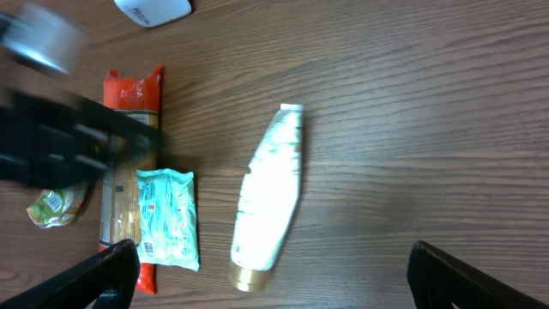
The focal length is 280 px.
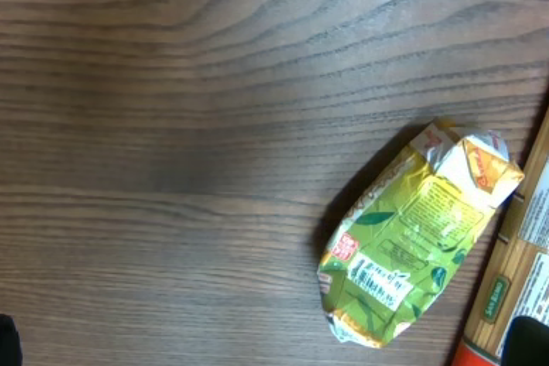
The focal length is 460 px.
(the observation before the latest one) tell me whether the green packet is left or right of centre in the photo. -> left
